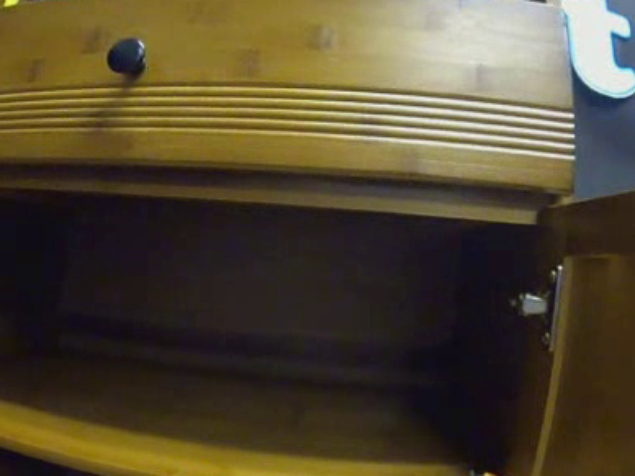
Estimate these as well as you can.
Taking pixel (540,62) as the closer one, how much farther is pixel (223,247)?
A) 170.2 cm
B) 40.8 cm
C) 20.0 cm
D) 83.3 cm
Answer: B)
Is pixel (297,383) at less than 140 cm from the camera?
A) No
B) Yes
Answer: B)
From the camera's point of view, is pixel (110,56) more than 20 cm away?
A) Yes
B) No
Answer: A)
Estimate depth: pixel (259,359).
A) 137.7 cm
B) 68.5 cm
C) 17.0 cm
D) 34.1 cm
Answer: B)
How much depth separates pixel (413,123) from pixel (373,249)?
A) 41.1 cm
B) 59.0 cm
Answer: A)
